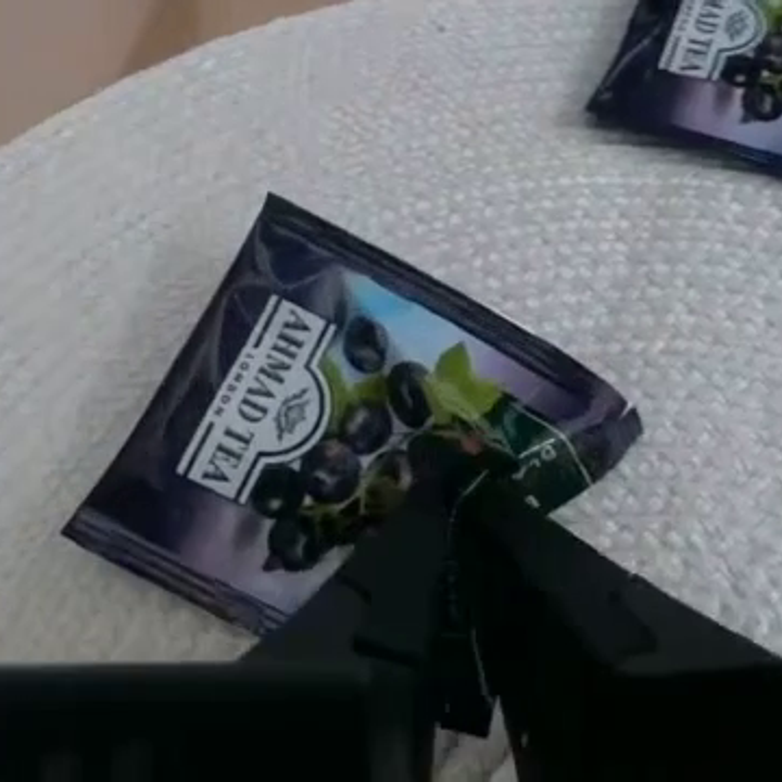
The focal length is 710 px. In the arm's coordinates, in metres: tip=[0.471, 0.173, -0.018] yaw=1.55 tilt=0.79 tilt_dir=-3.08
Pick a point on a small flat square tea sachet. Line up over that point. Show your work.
Small flat square tea sachet: pixel (348, 413)
Going straight down, the gripper lands at: (468, 512)
Offset right in the image: about -0.016 m
Offset up in the image: about 0.009 m
Image right, in the arm's axes = (cos(yaw), sin(yaw)) = (cos(1.55), sin(1.55)) = (0.021, 1.000)
Image up, in the arm's axes = (-sin(yaw), cos(yaw)) = (-1.000, 0.021)
Move = offset right * image right + offset up * image up = -0.016 * (0.021, 1.000) + 0.009 * (-1.000, 0.021) = (-0.009, -0.016) m
Target = tip + move = (0.471, 0.173) + (-0.009, -0.016) = (0.462, 0.157) m
Distance to move = sqrt((-0.009)^2 + (-0.016)^2) = 0.018 m
Lined up before the move (within 0.02 m)? 0.018 < 0.02, so yes
